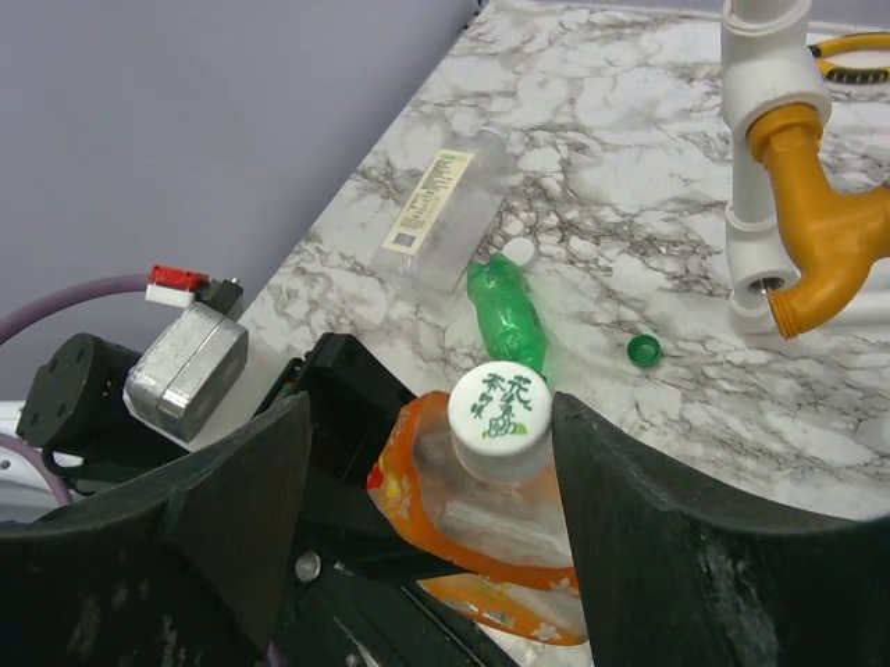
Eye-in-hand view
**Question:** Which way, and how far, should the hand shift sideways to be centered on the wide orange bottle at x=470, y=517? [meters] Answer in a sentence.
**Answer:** Measured left/right from the fingertips, the wide orange bottle at x=470, y=517 sits 0.013 meters right.

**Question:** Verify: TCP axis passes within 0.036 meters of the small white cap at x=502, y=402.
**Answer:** yes

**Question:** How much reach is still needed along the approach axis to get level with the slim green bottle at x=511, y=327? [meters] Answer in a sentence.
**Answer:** Along the gripper's pointing direction, the slim green bottle at x=511, y=327 lies ahead of the fingertips by 0.269 meters.

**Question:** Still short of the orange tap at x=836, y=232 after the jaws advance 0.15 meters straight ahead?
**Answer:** no

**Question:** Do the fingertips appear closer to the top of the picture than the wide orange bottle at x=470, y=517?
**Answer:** Yes.

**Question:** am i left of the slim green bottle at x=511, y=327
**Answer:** yes

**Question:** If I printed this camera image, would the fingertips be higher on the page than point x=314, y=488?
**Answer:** Yes.

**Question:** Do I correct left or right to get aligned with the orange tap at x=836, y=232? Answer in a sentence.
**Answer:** From the hand's current position, the orange tap at x=836, y=232 is to the right.

